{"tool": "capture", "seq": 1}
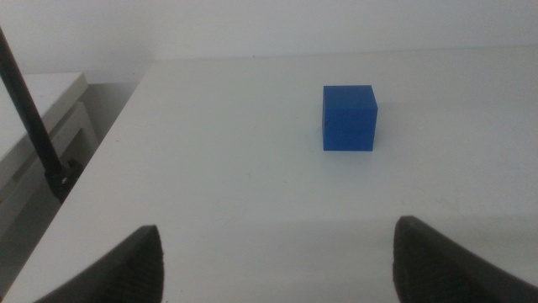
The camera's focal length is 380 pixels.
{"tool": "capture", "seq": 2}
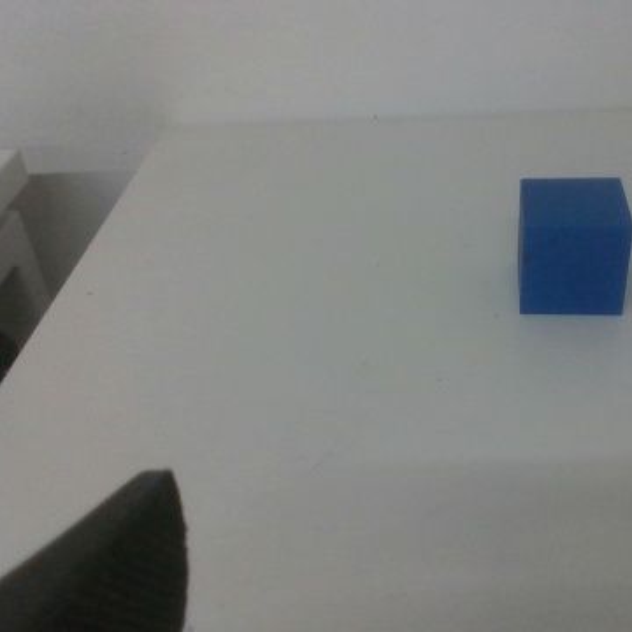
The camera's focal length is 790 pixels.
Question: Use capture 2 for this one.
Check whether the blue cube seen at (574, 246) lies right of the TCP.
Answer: yes

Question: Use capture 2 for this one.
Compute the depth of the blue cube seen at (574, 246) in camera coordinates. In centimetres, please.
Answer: 35.6 cm

